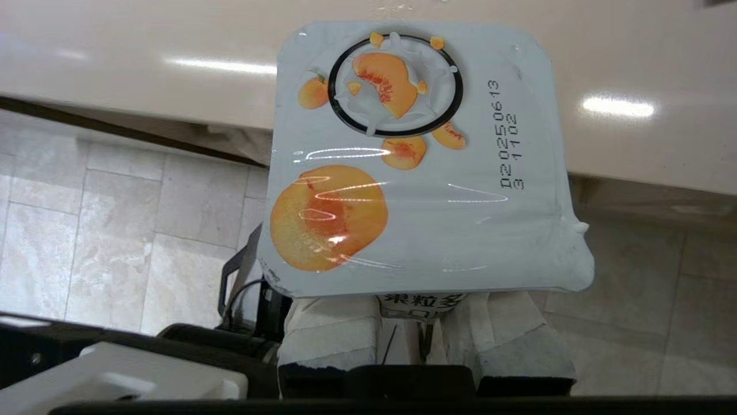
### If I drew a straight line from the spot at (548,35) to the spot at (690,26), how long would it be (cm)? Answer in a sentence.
They're about 7.9 centimetres apart.

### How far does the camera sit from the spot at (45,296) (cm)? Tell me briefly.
Close to 151.9 centimetres.

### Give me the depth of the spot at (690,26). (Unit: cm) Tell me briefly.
Estimated at 22.3 centimetres.

